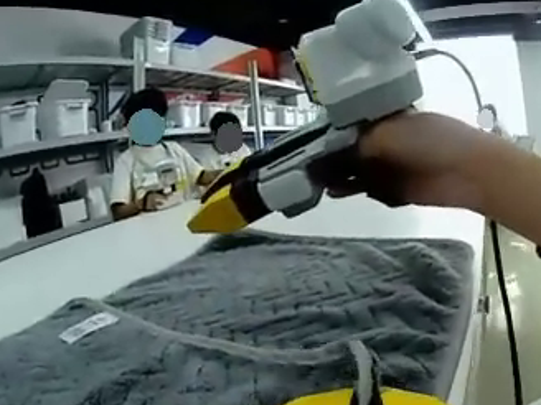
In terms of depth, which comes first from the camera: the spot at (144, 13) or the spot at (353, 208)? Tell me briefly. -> Going with the spot at (353, 208).
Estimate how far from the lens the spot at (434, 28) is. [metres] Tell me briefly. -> It's roughly 4.68 metres from the lens.
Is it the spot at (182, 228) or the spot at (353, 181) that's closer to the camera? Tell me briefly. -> The closer one is the spot at (353, 181).
